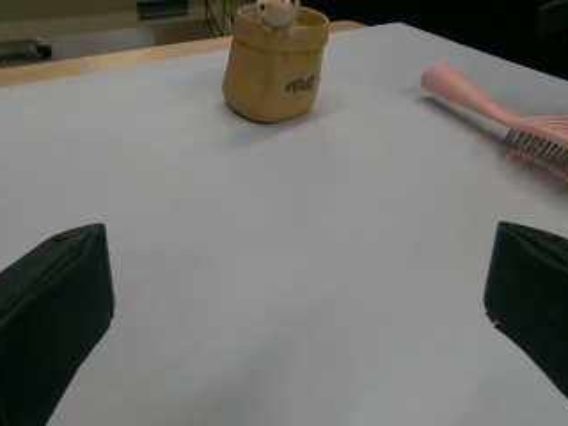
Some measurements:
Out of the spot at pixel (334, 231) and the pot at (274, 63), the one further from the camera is the pot at (274, 63).
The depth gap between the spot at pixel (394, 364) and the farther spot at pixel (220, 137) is 12.8 centimetres.
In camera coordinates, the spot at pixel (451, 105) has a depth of 41.6 centimetres.
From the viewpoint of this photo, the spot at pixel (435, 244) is 24.1 centimetres away.
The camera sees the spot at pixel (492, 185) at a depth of 30.4 centimetres.
